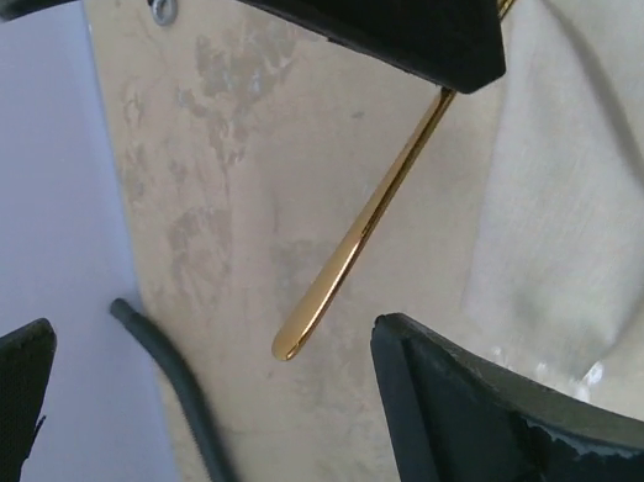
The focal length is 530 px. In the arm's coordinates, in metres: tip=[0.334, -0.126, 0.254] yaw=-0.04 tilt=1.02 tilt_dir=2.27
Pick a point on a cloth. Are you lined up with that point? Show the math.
Cloth: at (635, 46)
Where the gripper would land if lowered vertically: (511, 251)
Offset right in the picture ≈ 0.045 m
Offset up in the picture ≈ 0.103 m
Picture right, in the arm's axes = (cos(yaw), sin(yaw)) = (cos(-0.04), sin(-0.04)) = (0.999, -0.040)
Picture up, in the arm's axes = (-sin(yaw), cos(yaw)) = (0.040, 0.999)
Move = offset right * picture right + offset up * picture up = 0.045 * (0.999, -0.040) + 0.103 * (0.040, 0.999) = (0.049, 0.101) m
Goal = tip + move = (0.334, -0.126) + (0.049, 0.101) = (0.383, -0.025) m
Distance to move = sqrt(0.049^2 + 0.101^2) = 0.112 m
Lined up (within 0.02 m)? 0.112 >= 0.02, so no
